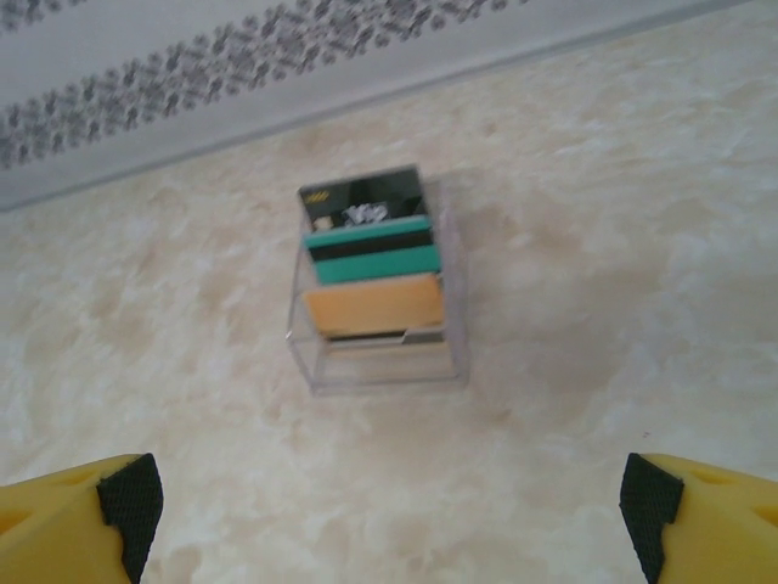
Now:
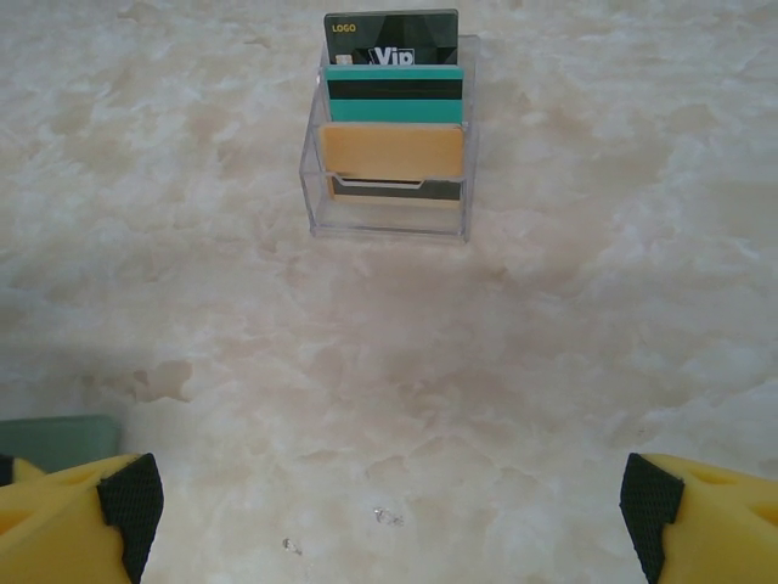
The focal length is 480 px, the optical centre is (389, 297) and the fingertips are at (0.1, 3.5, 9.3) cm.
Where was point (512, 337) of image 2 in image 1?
[523, 491]
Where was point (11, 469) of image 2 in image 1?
out of view
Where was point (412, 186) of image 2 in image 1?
[397, 340]
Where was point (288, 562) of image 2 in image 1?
out of view
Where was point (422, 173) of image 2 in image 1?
[404, 324]
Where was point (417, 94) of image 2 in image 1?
[392, 247]
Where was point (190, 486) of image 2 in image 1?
out of view
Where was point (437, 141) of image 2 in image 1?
[413, 292]
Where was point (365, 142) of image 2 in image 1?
[346, 303]
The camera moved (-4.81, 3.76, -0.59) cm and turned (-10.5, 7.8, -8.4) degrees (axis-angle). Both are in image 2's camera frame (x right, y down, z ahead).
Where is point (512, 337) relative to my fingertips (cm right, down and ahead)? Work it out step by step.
In image 1: (523, 491)
Lens distortion: small
With the camera's turn undone = (523, 491) rotated by (10.5, -7.8, 8.4) degrees = (428, 403)
Shift in x = 428 - 512 = -84 px
Pixels from centre = 428 - 389 = 39 px
Depth = (focal length · move right - pixels from centre · move ahead) / shift = (480 · (-4.81) - 39 · (-0.59)) / (-84) = (-2308.8 - (-23.01)) / (-84) = -2285.79 / (-84) = 27.2 cm
Right of the camera = (x - centre x) · depth / focal length = (512 - 389) · 27.2 / 480 = 7.0 cm
Down from the camera = (y - centre y) · depth / focal length = (337 - 297) · 27.2 / 480 = 2.3 cm
Offset = (right, down, depth) - fingertips = (7.0, 2.3, 27.2) - (0.1, 3.5, 9.3) = (6.9, -1.2, 17.9) cm
Between the fingers? no
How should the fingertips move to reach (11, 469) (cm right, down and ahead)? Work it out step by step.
In image 1: out of view, so can't triangulate
Depth by eye ≈ 19.7 cm
Right of the camera ≈ -15.7 cm
Down from the camera ≈ 7.1 cm
Offset = (right, down, depth) - fingertips = (-15.7, 7.1, 19.7) - (0.1, 3.5, 9.3) = (-15.8, 3.6, 10.4) cm
Between the fingers? no
